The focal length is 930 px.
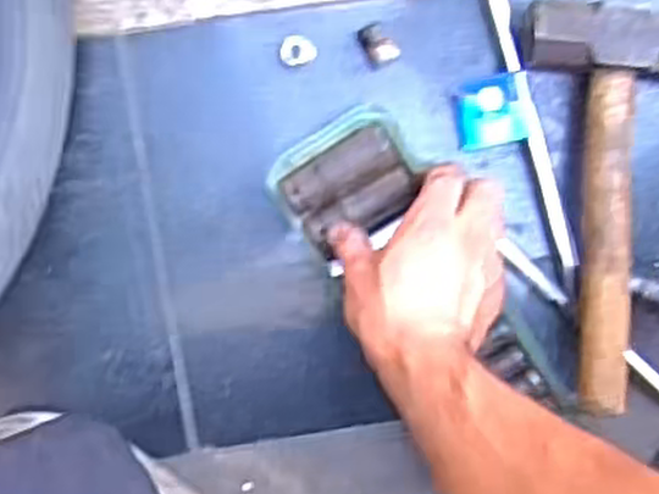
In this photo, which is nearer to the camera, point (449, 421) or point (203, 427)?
point (449, 421)

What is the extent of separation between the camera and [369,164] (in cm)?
62.7

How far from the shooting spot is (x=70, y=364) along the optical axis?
67.5cm

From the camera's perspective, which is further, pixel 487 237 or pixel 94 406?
pixel 94 406

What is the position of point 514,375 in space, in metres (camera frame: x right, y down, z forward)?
(0.132, 0.092, 0.656)

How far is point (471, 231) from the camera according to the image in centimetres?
57.0

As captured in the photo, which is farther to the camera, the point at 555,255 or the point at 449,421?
the point at 555,255

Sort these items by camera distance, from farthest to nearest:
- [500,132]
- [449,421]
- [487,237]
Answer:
[500,132], [487,237], [449,421]

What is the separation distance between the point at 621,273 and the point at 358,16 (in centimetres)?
25.2

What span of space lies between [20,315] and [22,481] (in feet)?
0.683

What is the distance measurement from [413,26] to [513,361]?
0.247m

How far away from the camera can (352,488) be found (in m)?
0.682

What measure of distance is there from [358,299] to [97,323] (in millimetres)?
222

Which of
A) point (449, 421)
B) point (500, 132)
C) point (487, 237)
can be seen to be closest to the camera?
point (449, 421)

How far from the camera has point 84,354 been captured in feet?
2.218

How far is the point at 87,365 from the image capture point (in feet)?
2.217

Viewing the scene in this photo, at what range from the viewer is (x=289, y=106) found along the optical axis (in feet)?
2.153

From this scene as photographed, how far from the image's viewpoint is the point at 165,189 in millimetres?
668

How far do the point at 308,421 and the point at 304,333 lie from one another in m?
0.066

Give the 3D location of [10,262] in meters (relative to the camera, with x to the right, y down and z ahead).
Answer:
(-0.188, 0.010, 0.566)

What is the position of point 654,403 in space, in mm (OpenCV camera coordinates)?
(243, 117, 681)

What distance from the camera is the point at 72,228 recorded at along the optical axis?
0.672 meters

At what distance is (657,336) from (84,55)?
0.465 m
